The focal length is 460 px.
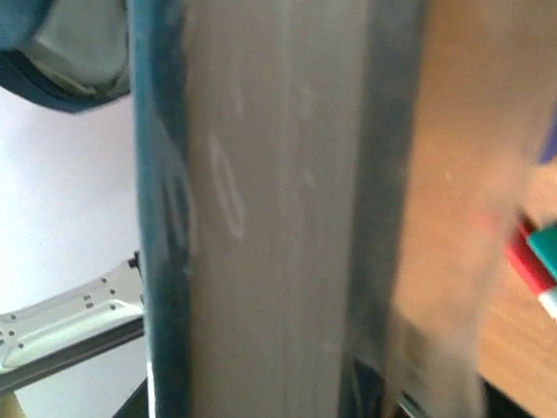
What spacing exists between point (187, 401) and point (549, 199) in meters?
0.176

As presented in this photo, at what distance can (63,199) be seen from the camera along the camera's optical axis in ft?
2.579

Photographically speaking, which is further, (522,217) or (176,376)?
(522,217)

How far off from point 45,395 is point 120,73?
0.799 metres

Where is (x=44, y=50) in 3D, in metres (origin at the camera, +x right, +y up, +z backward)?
(-0.145, 0.098, -0.270)

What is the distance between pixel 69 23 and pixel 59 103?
53 mm

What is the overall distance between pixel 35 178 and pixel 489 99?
75.9cm

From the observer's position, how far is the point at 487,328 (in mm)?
246

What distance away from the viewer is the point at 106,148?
0.792m

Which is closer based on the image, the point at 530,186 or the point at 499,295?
the point at 530,186

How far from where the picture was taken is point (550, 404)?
225 millimetres

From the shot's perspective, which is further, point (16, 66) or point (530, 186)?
point (16, 66)

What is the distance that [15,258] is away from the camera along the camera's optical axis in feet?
2.550

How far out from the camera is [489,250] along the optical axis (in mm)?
219

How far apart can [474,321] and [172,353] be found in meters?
0.222

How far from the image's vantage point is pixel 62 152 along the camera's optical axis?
760 mm

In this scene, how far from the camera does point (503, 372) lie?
0.247 meters

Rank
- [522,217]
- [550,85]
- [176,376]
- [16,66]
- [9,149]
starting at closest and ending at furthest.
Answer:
[176,376], [550,85], [522,217], [16,66], [9,149]

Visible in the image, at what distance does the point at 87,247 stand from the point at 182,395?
0.846m

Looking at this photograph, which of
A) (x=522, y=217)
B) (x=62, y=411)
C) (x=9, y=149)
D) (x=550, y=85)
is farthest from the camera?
(x=62, y=411)

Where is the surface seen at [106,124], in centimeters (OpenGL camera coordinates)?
(-30.3, 14.8, -77.8)

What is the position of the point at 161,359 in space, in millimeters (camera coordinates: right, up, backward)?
(-16, -21, -62)

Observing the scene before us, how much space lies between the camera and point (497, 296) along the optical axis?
0.762 feet
